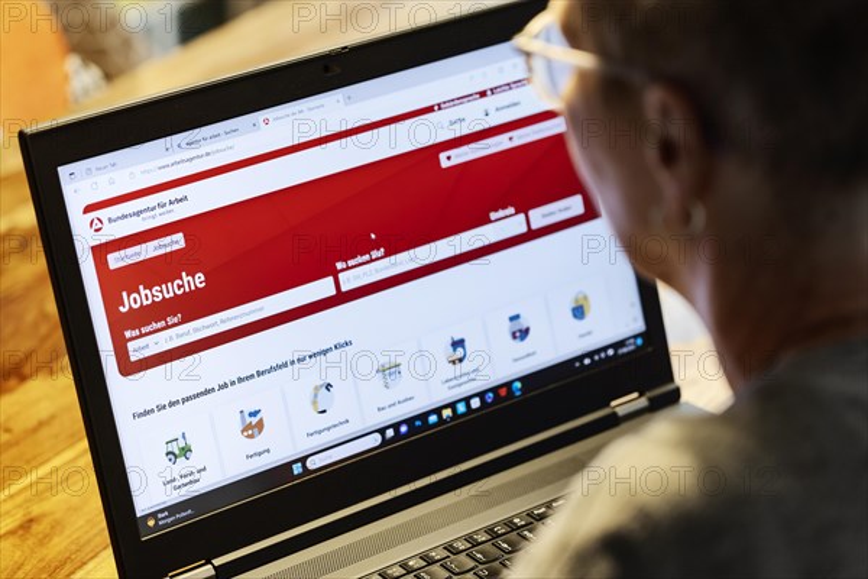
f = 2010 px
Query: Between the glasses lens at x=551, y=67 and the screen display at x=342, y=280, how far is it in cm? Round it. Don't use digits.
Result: Twenty-six centimetres.
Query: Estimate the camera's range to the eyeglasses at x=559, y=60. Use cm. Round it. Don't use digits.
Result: Ninety-two centimetres.
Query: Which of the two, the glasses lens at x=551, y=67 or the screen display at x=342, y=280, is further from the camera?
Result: The screen display.
